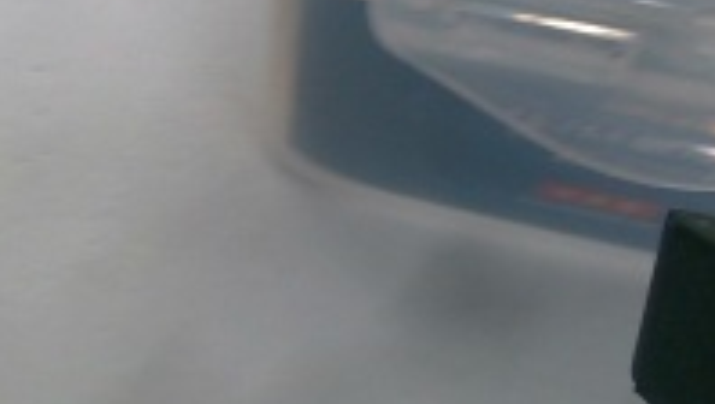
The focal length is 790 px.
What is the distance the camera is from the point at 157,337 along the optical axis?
13.2 centimetres

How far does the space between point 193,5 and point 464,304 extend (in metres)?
0.088

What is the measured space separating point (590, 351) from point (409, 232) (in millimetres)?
37

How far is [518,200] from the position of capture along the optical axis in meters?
0.150

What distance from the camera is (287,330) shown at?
0.136m

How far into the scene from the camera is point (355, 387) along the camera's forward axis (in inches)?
5.21

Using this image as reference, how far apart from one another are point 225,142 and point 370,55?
4.4cm

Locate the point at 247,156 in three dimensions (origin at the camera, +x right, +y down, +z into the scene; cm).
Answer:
(-2.2, -0.9, 15.3)

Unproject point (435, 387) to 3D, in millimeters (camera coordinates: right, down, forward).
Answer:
(13, 32, 134)

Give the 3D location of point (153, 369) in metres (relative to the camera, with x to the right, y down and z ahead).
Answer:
(-0.035, 0.029, 0.129)

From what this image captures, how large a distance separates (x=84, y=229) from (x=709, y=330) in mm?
103

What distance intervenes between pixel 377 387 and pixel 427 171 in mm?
40

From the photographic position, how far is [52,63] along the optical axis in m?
0.160

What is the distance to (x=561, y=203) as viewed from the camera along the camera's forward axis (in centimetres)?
14.8

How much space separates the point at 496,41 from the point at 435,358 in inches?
2.27

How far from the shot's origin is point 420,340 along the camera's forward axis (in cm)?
13.8

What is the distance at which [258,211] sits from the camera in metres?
0.147

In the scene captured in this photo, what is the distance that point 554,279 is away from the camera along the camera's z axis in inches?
5.82
